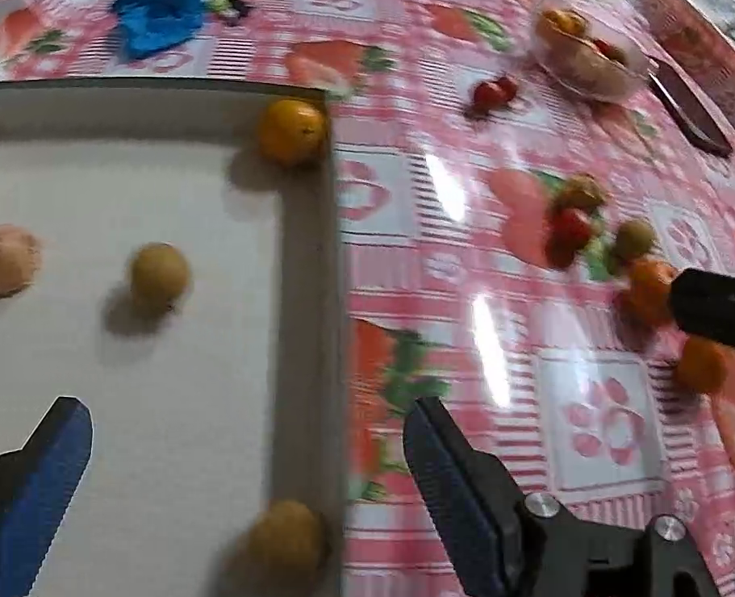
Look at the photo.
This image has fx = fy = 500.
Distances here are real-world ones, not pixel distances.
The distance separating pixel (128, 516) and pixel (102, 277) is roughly 4 in.
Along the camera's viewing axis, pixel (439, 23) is 16 in out.
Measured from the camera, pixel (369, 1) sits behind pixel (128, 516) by 10 in.
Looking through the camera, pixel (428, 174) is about 11 in away.
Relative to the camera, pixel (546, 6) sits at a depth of 14 in.
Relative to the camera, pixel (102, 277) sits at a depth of 7 in.
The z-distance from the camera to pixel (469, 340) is 9 in.
